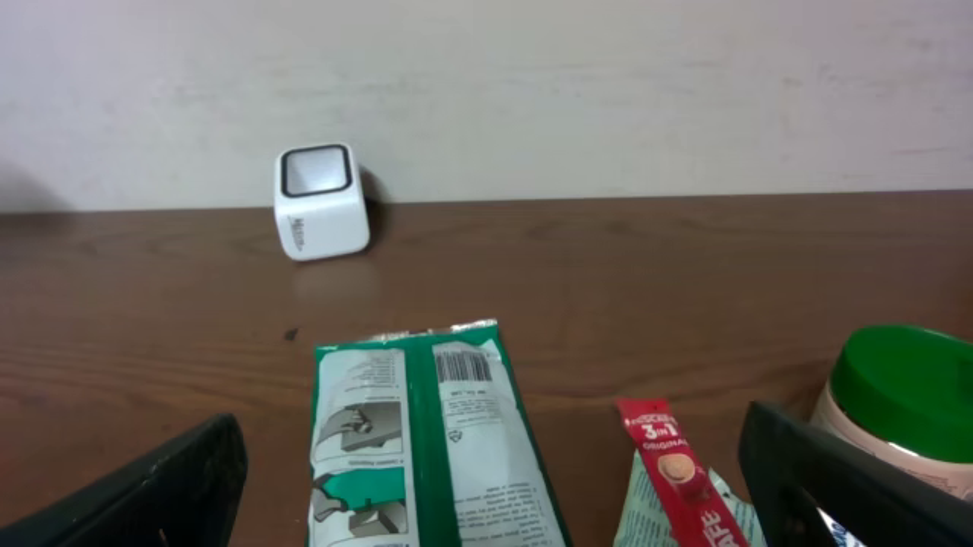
Find the green-lidded jar. Give the pixel, then the depth in cm.
905,403, 20.6cm

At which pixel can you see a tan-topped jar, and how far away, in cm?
No tan-topped jar in this image

